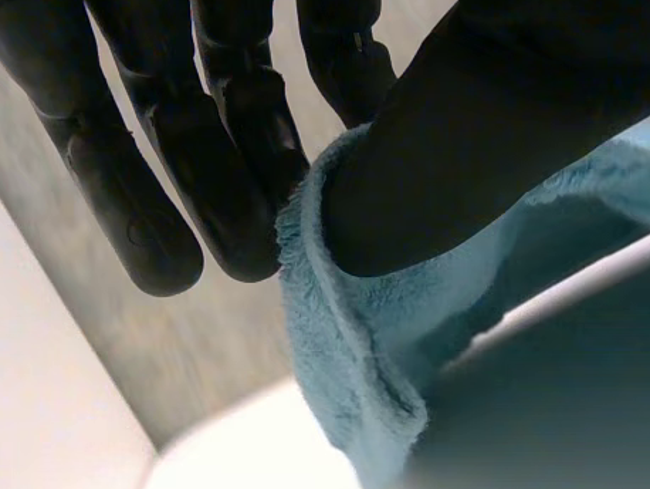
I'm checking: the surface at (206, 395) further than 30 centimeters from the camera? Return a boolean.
true
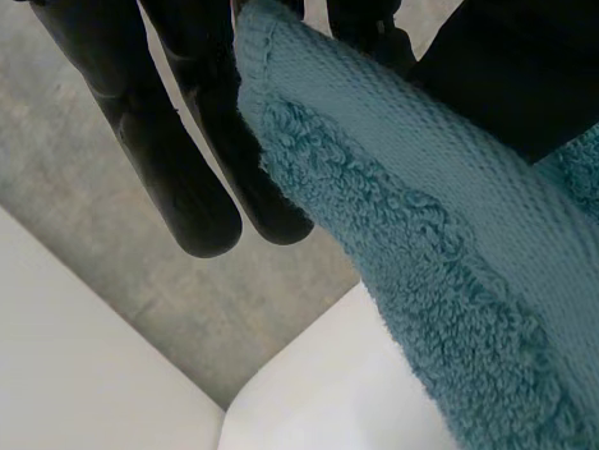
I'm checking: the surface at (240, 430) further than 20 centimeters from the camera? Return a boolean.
true
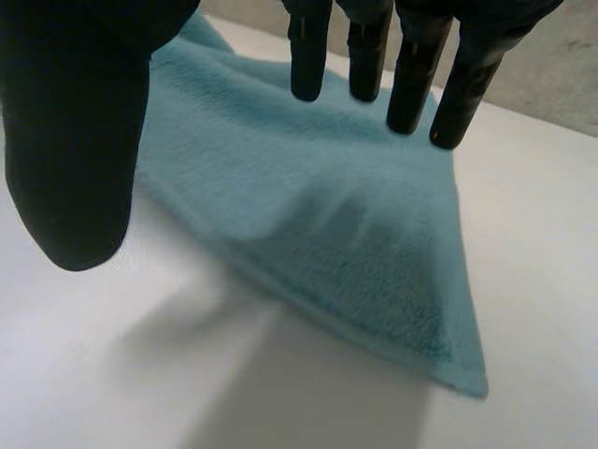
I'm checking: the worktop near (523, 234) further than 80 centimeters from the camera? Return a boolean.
false
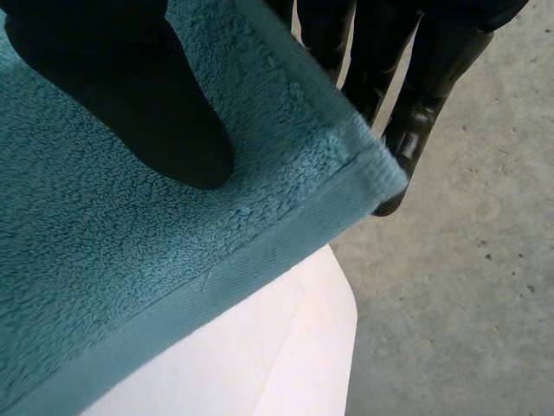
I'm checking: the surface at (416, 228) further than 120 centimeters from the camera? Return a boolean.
false
